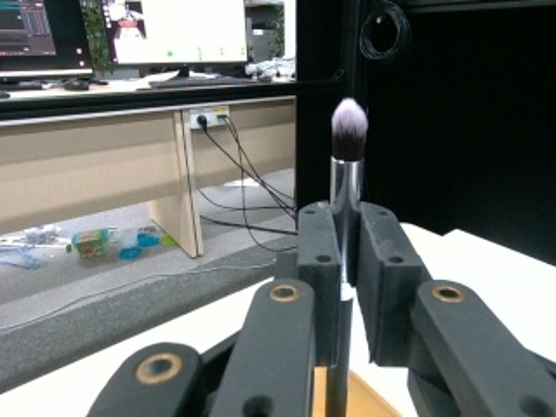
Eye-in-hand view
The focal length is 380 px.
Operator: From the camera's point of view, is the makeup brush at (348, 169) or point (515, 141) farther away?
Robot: Point (515, 141)
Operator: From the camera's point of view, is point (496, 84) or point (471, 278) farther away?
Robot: Point (496, 84)
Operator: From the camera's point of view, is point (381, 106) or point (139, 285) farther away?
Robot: Point (139, 285)
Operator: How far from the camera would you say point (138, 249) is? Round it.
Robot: 184 cm
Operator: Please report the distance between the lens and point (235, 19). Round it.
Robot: 172 cm
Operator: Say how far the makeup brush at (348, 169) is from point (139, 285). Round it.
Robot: 165 cm
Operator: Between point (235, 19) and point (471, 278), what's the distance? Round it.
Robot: 165 cm
